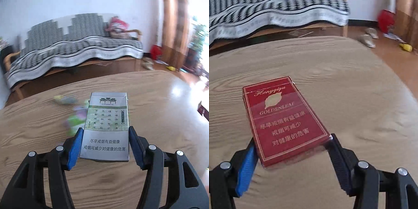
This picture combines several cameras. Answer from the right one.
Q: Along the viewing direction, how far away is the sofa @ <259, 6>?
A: 35.6 inches
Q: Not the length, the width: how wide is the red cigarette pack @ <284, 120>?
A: 2.1 inches
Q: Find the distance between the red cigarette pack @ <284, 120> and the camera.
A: 4.4 inches
